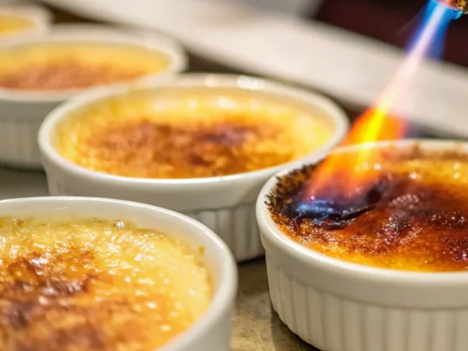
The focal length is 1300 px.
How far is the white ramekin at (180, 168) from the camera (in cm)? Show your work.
Edges: (39, 144), (347, 121)
True size: about 11.0 cm
Size in pixels = sqrt((347 - 39)^2 + (144 - 121)^2) = 309 px
Distance from the camera = focal length * true size / size in pixels = 1300 * 11.0 / 309 = 46.3 cm
